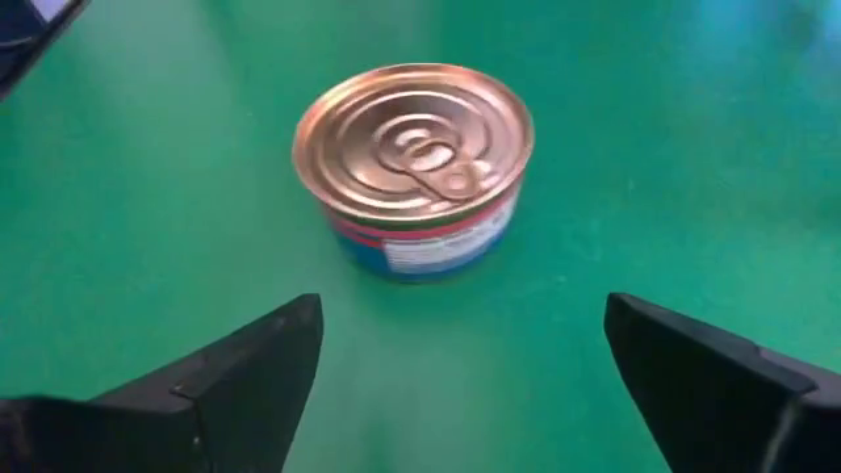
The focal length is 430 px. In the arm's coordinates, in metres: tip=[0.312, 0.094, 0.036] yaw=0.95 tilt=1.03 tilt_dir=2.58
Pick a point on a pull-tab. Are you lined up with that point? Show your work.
Pull-tab: at (436, 163)
Where the gripper would land if it went straight down: (467, 376)
Gap right in the image ≈ -0.006 m
Gap up in the image ≈ 0.057 m
Image right, in the arm's axes = (cos(yaw), sin(yaw)) = (cos(0.95), sin(0.95)) = (0.582, 0.813)
Image up, in the arm's axes = (-sin(yaw), cos(yaw)) = (-0.813, 0.582)
Move = gap right * image right + gap up * image up = -0.006 * (0.582, 0.813) + 0.057 * (-0.813, 0.582) = (-0.050, 0.028) m
Target = tip + move = (0.312, 0.094) + (-0.050, 0.028) = (0.262, 0.122) m
Distance to move = sqrt((-0.050)^2 + 0.028^2) = 0.057 m
Lined up (within 0.02 m)? 0.057 >= 0.02, so no
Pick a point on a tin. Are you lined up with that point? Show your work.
Tin: at (413, 146)
Where the gripper would land if it went straight down: (467, 376)
Gap right in the image ≈ -0.015 m
Gap up in the image ≈ 0.066 m
Image right, in the arm's axes = (cos(yaw), sin(yaw)) = (cos(0.95), sin(0.95)) = (0.582, 0.813)
Image up, in the arm's axes = (-sin(yaw), cos(yaw)) = (-0.813, 0.582)
Move = gap right * image right + gap up * image up = -0.015 * (0.582, 0.813) + 0.066 * (-0.813, 0.582) = (-0.062, 0.026) m
Target = tip + move = (0.312, 0.094) + (-0.062, 0.026) = (0.250, 0.120) m
Distance to move = sqrt((-0.062)^2 + 0.026^2) = 0.067 m
Lined up (within 0.02 m)? 0.067 >= 0.02, so no
